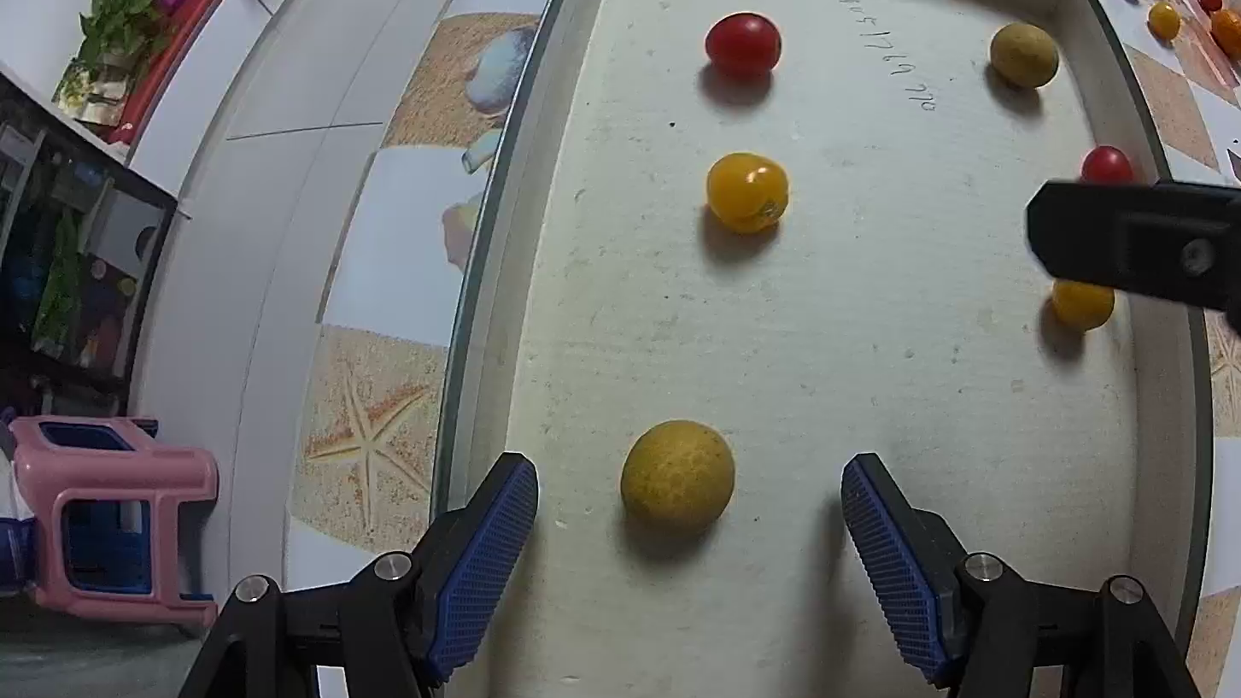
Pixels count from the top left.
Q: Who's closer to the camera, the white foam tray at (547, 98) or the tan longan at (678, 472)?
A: the tan longan
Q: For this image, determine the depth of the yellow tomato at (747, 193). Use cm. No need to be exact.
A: ~13 cm
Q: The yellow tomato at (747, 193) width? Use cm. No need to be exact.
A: ~2 cm
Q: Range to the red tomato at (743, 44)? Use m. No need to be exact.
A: ~0.14 m
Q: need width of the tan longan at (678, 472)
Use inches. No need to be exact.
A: ~1 in
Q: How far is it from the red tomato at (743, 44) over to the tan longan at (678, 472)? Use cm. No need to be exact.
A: ~12 cm
